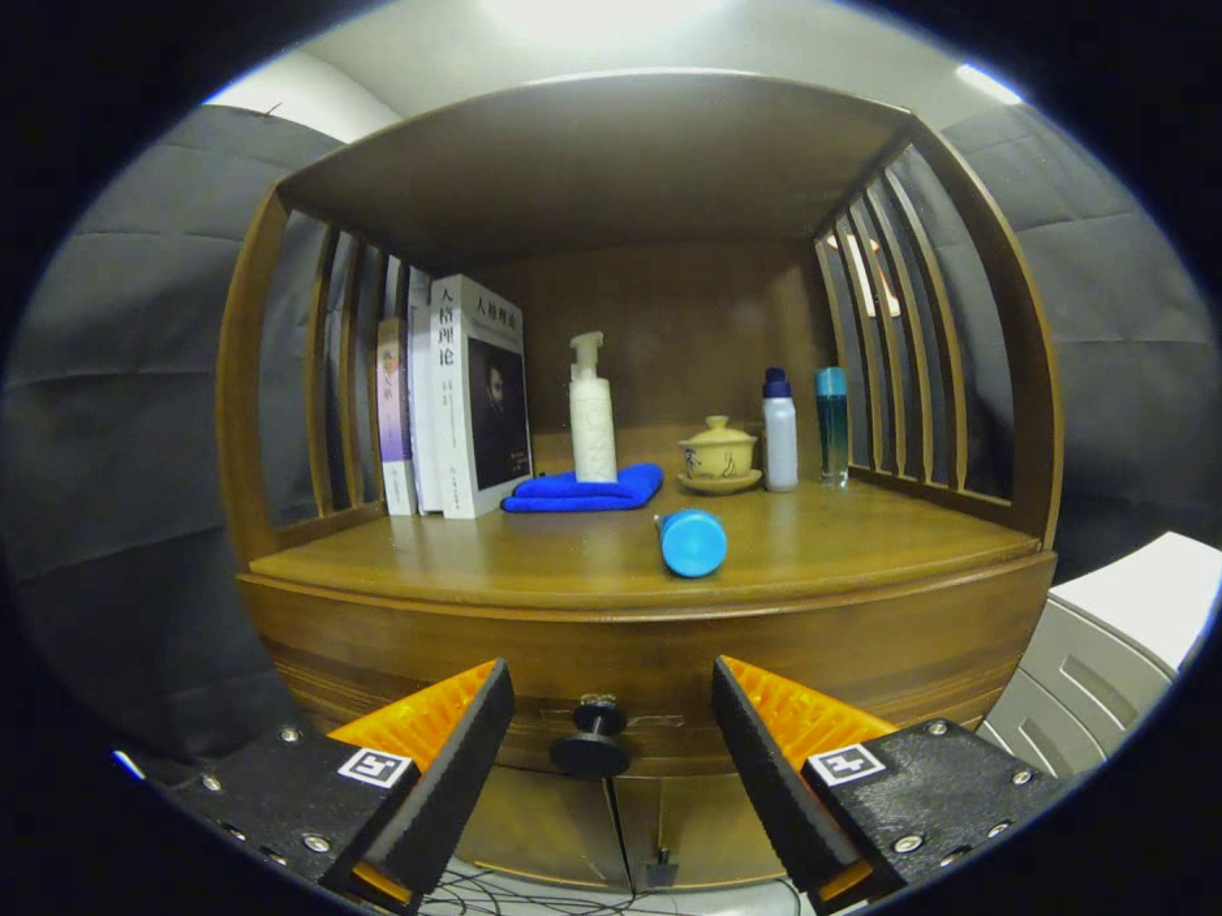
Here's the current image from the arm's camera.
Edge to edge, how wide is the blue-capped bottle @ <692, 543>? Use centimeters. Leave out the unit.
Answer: 3.2
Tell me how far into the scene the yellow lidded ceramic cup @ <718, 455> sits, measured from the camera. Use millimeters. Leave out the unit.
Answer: 399
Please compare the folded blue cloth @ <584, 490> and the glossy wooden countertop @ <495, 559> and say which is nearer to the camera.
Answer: glossy wooden countertop
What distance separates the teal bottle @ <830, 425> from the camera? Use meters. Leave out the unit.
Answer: 0.412
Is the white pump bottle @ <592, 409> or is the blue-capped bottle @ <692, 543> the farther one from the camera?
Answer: white pump bottle
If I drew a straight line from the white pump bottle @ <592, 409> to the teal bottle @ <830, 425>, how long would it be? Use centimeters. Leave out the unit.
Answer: 25.6
